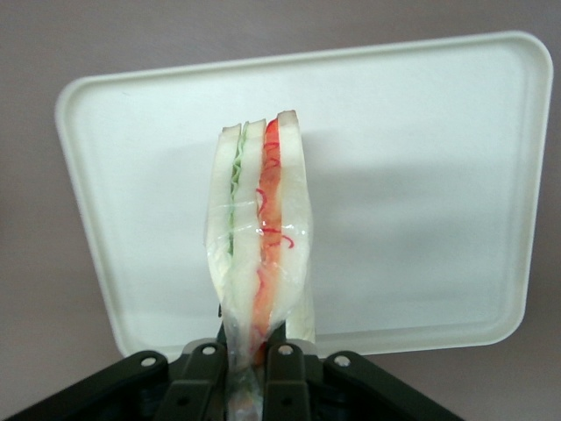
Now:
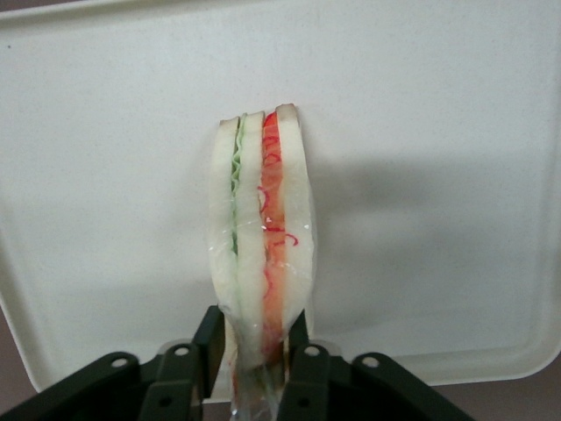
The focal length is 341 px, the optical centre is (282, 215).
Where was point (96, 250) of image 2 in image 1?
[176, 242]
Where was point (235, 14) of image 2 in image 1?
[294, 74]
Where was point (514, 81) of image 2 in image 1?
[490, 127]
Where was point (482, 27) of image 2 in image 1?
[468, 89]
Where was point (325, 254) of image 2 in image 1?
[350, 248]
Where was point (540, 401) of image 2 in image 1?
[505, 361]
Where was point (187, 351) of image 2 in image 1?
on the gripper
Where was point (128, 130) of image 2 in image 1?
[209, 153]
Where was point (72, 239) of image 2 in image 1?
[158, 233]
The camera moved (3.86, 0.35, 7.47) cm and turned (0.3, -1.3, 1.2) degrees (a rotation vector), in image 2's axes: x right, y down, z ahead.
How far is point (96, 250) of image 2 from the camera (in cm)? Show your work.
Same point in image 1: (176, 242)
Lens distortion: small
Without the rotation = (176, 242) rotated by (-0.3, 1.3, -1.2) degrees = (185, 246)
Parallax in x = 185 − 96 = 89 px
Pixels from centre = 185 − 282 = -97 px
Depth = (focal length × move right − pixels from centre × move ahead) ÷ parallax = (341 × 3.86 − (-97) × 7.47) ÷ 89 = (1316.26 − (-724.59)) ÷ 89 = 2040.85 ÷ 89 = 22.9 cm
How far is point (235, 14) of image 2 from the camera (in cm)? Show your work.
Same point in image 1: (294, 74)
Lens distortion: small
Without the rotation = (294, 74) rotated by (-0.3, 1.3, -1.2) degrees = (299, 76)
Parallax in x = 299 − 235 = 64 px
Pixels from centre = 299 − 282 = 17 px
Depth = (focal length × move right − pixels from centre × move ahead) ÷ parallax = (341 × 3.86 − 17 × 7.47) ÷ 64 = (1316.26 − 126.99) ÷ 64 = 1189.27 ÷ 64 = 18.6 cm
